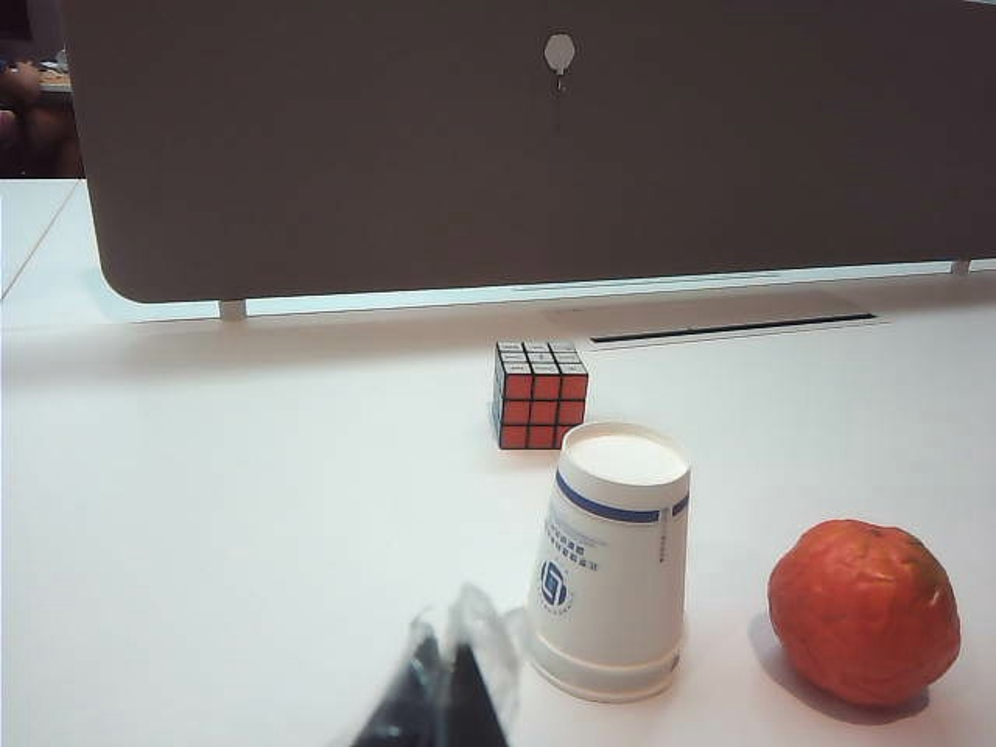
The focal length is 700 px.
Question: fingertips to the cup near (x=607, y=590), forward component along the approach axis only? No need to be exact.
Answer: ~0.14 meters

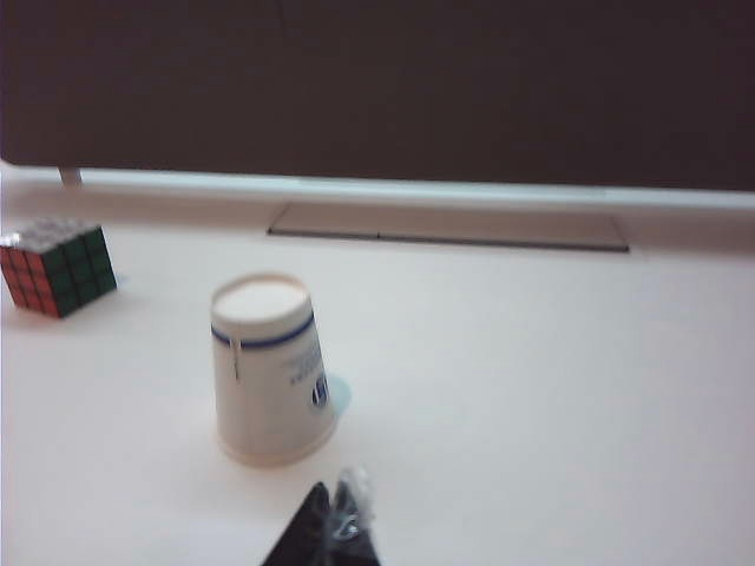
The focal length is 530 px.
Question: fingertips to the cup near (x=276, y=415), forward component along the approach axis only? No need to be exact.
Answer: ~0.15 meters

